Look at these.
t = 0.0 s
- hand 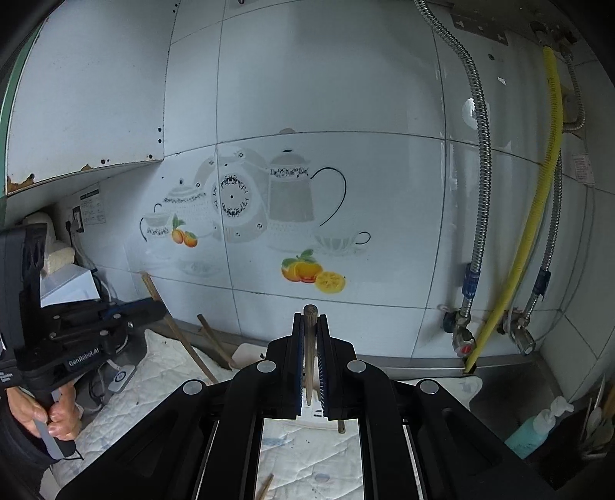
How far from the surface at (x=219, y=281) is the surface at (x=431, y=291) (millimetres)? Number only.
359

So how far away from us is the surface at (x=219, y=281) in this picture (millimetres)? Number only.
411

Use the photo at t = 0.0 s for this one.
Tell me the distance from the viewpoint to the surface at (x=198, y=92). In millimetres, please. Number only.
286

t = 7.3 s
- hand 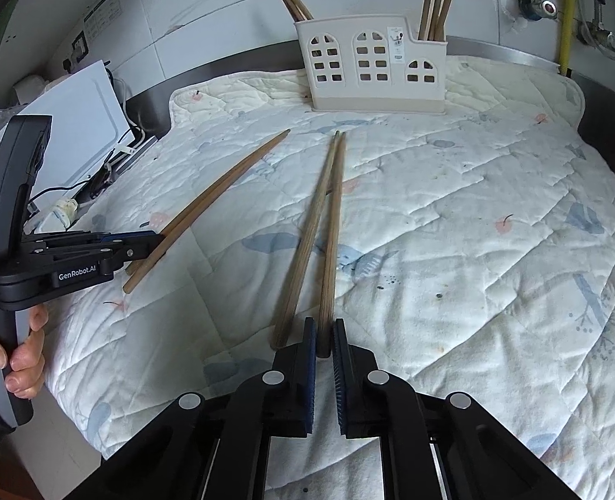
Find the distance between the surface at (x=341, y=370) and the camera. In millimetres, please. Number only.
83

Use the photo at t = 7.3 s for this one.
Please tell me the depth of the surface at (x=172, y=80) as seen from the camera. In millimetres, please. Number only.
447

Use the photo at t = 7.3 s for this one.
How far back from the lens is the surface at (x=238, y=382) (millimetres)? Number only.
116

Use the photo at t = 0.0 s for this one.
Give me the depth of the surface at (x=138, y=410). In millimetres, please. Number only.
338

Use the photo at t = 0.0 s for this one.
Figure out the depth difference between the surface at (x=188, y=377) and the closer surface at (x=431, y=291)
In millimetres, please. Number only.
133

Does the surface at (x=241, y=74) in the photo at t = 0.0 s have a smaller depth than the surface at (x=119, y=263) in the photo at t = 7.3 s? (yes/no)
No.

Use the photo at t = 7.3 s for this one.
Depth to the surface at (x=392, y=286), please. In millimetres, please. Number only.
136

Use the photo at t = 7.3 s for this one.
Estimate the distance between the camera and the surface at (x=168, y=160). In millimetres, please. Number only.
340

